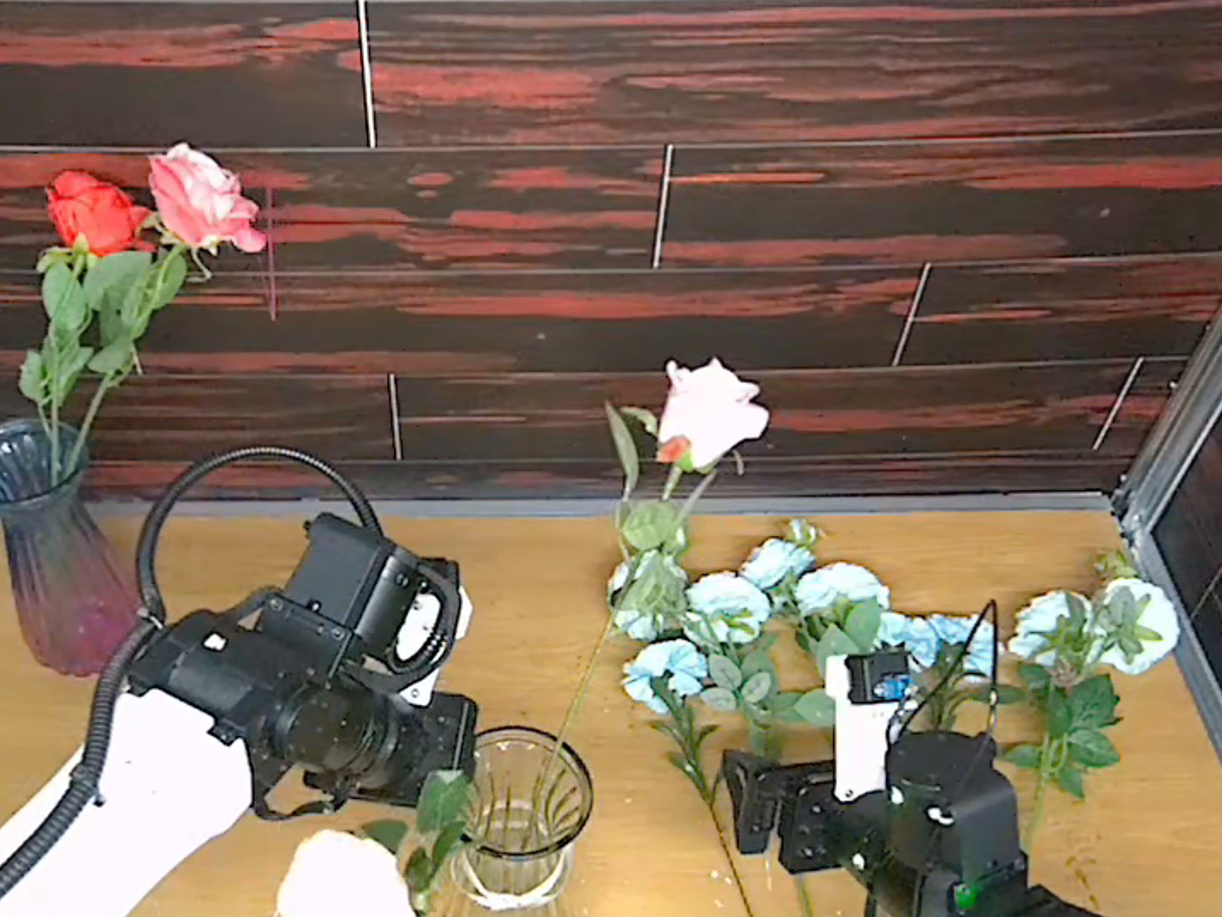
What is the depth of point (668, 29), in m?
0.883
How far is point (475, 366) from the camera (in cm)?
109.7
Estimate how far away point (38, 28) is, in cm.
88.4
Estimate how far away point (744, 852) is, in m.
0.815
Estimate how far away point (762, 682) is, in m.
1.030
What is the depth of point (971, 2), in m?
0.864
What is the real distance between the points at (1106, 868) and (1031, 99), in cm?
58.6
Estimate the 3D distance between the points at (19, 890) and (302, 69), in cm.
66.1
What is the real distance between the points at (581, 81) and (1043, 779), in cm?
64.4
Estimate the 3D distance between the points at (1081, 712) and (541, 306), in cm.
55.5
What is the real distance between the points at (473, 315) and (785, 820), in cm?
51.4
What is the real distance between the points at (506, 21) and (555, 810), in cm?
54.7
